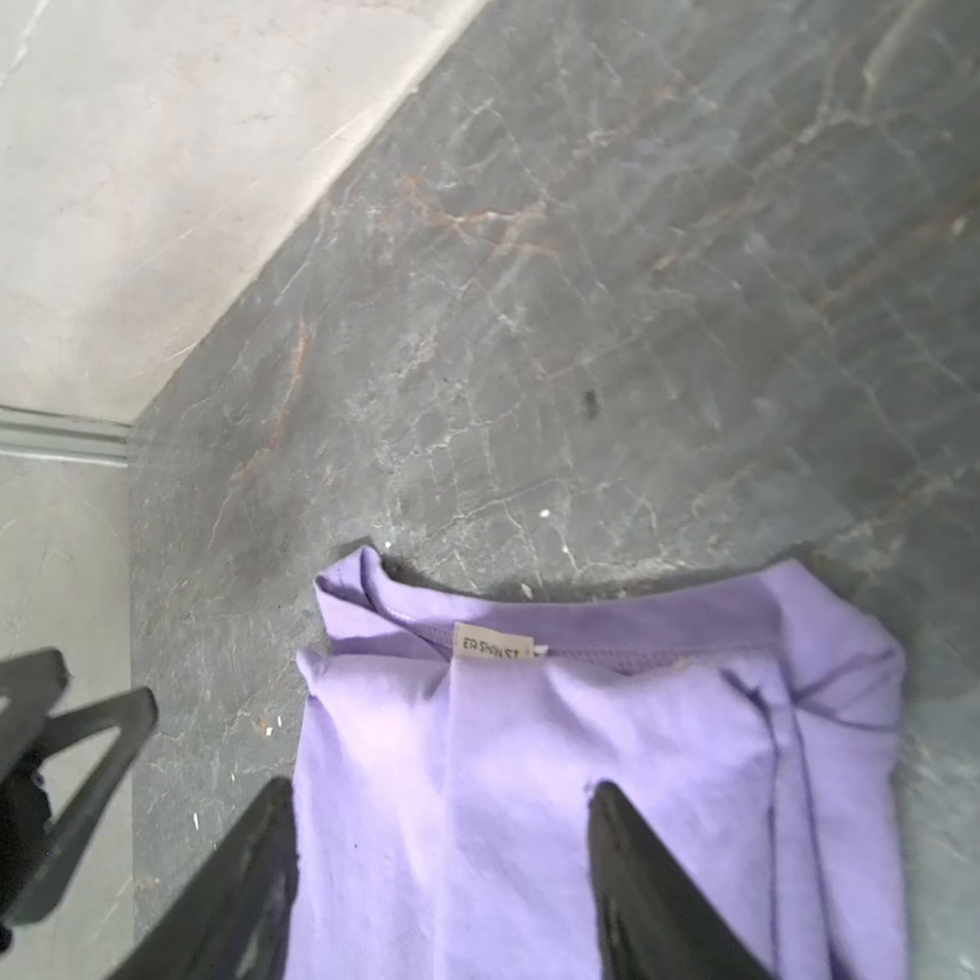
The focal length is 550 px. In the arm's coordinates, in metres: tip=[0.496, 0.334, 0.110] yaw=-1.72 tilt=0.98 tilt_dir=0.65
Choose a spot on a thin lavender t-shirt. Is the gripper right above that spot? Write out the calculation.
Thin lavender t-shirt: at (718, 696)
Spot straight below the gripper: (438, 803)
Error right in the picture: about 0.017 m
Error up in the picture: about 0.008 m
Picture right, in the arm's axes = (cos(yaw), sin(yaw)) = (cos(-1.72), sin(-1.72)) = (-0.149, -0.989)
Picture up, in the arm's axes = (-sin(yaw), cos(yaw)) = (0.989, -0.149)
Move = error right * picture right + error up * picture up = 0.017 * (-0.149, -0.989) + 0.008 * (0.989, -0.149) = (0.005, -0.018) m
Goal = tip + move = (0.496, 0.334) + (0.005, -0.018) = (0.501, 0.316) m
Length of the move = sqrt(0.005^2 + (-0.018)^2) = 0.019 m
Lined up (within 0.02 m)? 0.019 < 0.02, so yes
